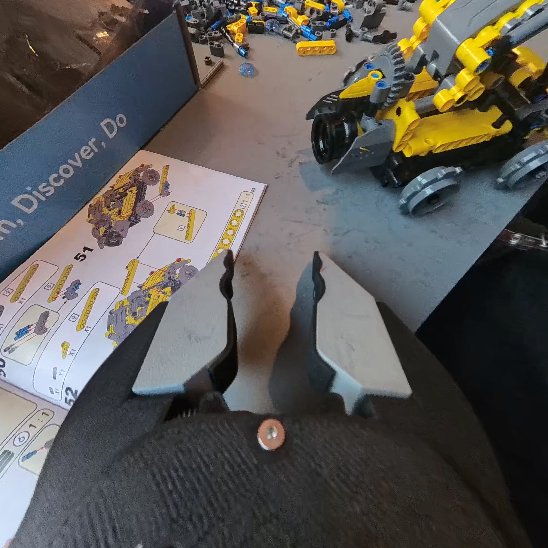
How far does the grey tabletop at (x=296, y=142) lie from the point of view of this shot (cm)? 19.7
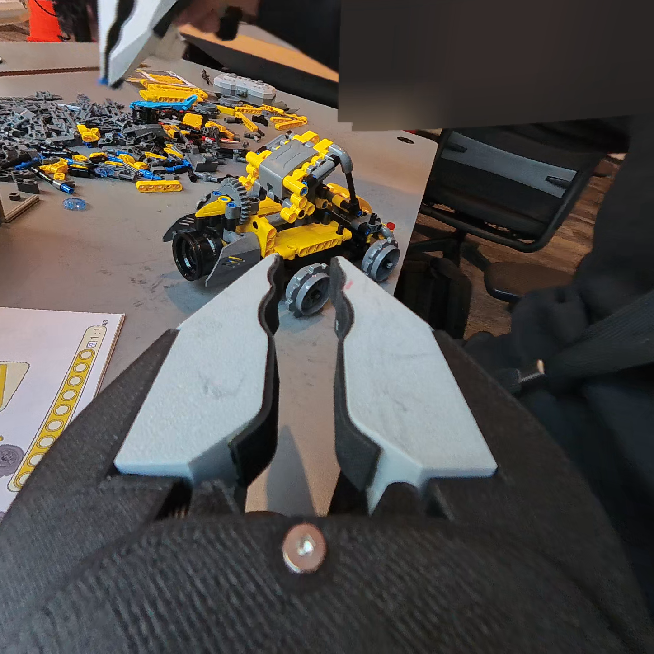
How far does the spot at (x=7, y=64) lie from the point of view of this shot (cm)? 47.6
